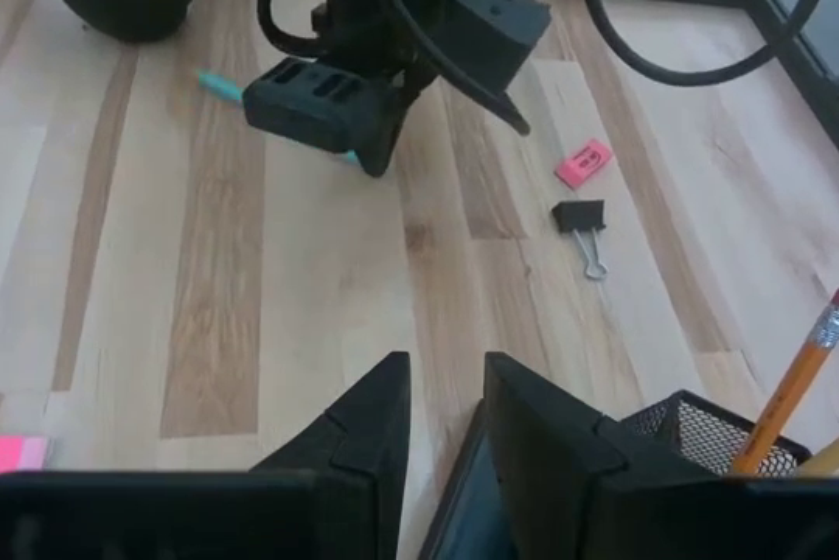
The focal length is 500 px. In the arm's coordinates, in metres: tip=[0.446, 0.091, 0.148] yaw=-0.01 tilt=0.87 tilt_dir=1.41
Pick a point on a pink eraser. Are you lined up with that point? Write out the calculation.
Pink eraser: pixel (589, 161)
Spot straight below the gripper: (365, 476)
Error right in the image ≈ 0.160 m
Error up in the image ≈ 0.225 m
Image right, in the arm's axes = (cos(yaw), sin(yaw)) = (cos(-0.01), sin(-0.01)) = (1.000, -0.010)
Image up, in the arm's axes = (-sin(yaw), cos(yaw)) = (0.010, 1.000)
Move = error right · image right + error up · image up = 0.160 · (1.000, -0.010) + 0.225 · (0.010, 1.000) = (0.162, 0.223) m
Goal = tip + move = (0.446, 0.091) + (0.162, 0.223) = (0.608, 0.314) m
Distance to move = √(0.162² + 0.223²) = 0.276 m
Lined up (within 0.02 m)? 0.276 ≥ 0.02, so no
